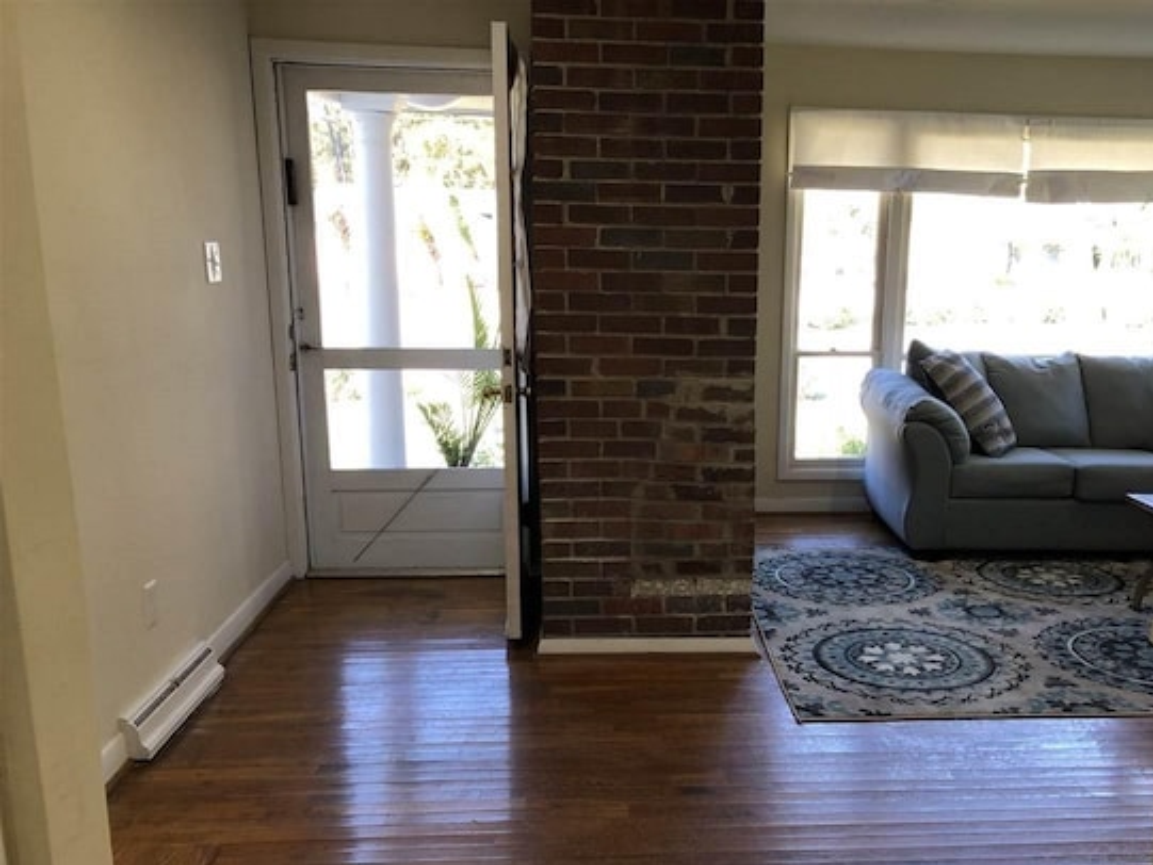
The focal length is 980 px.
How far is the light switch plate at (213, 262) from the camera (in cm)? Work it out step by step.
Edges: (211, 241), (214, 284)
Physical span ≈ 14.0 cm
Span in pixels = √((214 - 211)² + (284 - 241)²) = 43 px
Depth = focal length × physical span / span in pixels = 980 × 14.0 / 43 = 319.1 cm
